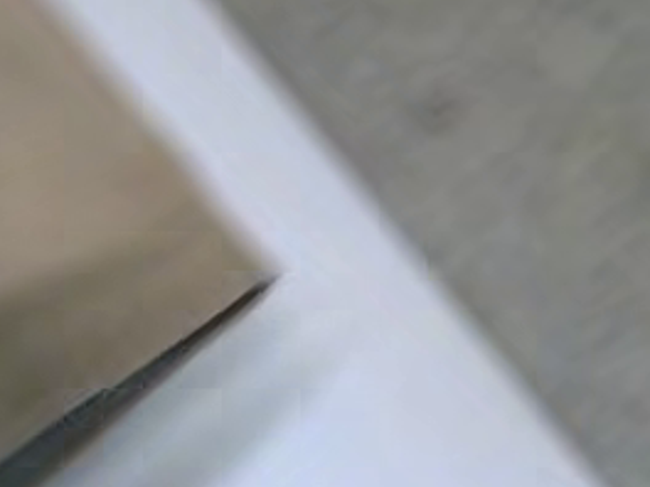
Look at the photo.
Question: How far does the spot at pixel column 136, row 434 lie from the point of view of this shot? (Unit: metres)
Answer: 0.369

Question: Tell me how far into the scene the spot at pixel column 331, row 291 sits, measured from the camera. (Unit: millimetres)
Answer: 537

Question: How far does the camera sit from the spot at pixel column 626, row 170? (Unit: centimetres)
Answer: 57.6

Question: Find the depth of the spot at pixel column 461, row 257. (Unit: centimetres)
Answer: 63.3

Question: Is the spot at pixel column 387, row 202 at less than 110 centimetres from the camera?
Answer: yes

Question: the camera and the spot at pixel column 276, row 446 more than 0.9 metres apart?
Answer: no

